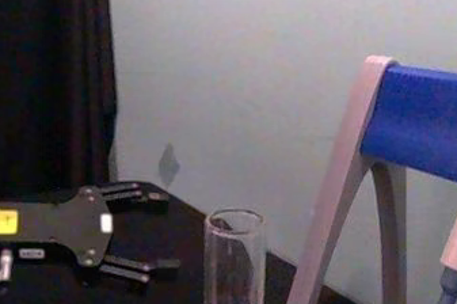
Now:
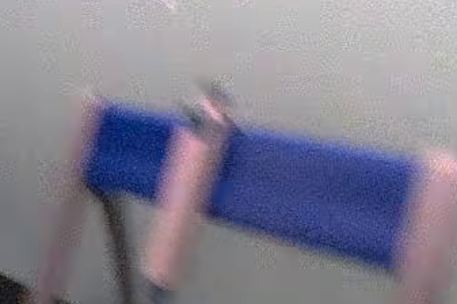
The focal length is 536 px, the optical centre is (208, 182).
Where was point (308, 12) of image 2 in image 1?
out of view
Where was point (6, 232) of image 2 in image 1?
[264, 204]
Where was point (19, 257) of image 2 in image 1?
[276, 229]
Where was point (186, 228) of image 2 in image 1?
out of view
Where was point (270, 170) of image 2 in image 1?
out of view
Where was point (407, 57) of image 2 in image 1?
out of view
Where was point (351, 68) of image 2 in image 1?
out of view
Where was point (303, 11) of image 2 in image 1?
out of view
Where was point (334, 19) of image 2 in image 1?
out of view
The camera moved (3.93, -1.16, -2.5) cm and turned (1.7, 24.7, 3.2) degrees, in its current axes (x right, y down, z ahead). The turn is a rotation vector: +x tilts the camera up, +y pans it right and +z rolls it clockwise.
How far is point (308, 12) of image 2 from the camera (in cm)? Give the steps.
Match in image 1: out of view, so can't triangulate
Depth by eye ≈ 44.3 cm
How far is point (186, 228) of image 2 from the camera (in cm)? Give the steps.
Match in image 1: out of view, so can't triangulate
Depth by eye ≈ 35.8 cm
